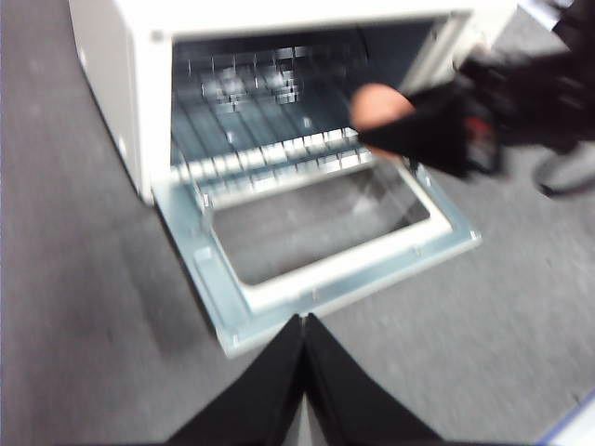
**Question:** Determine the axial distance between the fingertips and the toaster oven. Give it in cm. Round it. Tell me briefly.
**Answer:** Approximately 41 centimetres.

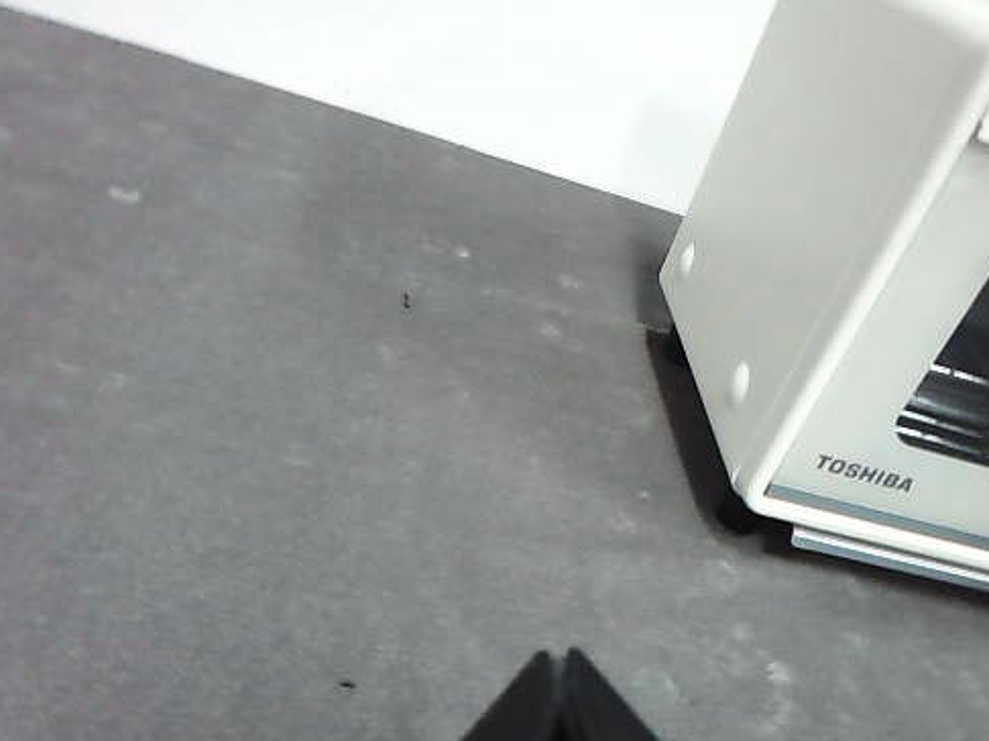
**Question:** Determine the axial distance between the fingertips and the toaster oven. Give it in cm. Round it. Tell me briefly.
**Answer:** Approximately 20 centimetres.

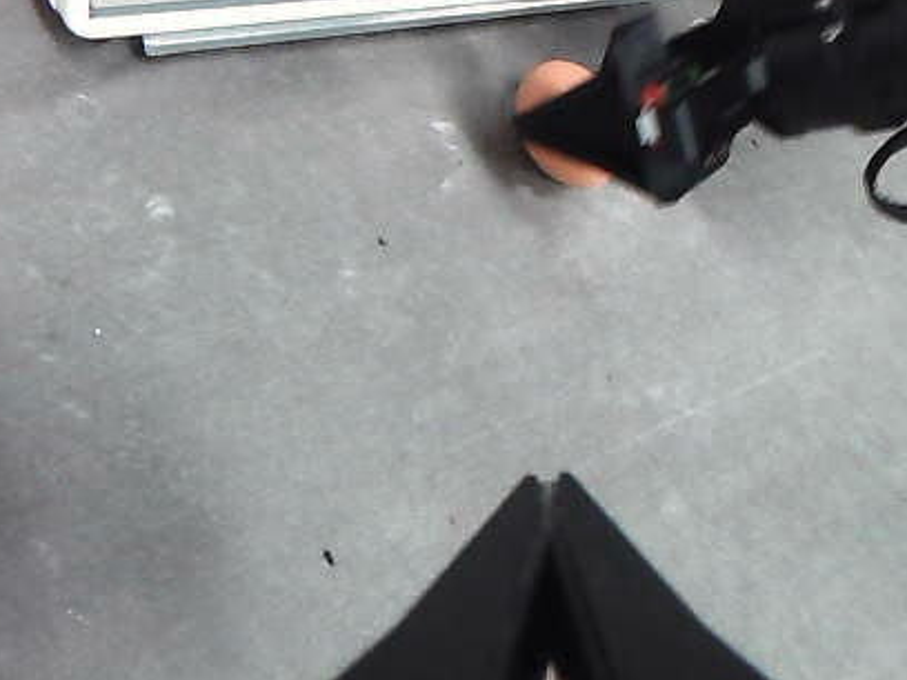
**Question:** Determine the axial distance between the fingertips and the egg. Give it in cm. Round it. Tell me briefly.
**Answer:** Approximately 33 centimetres.

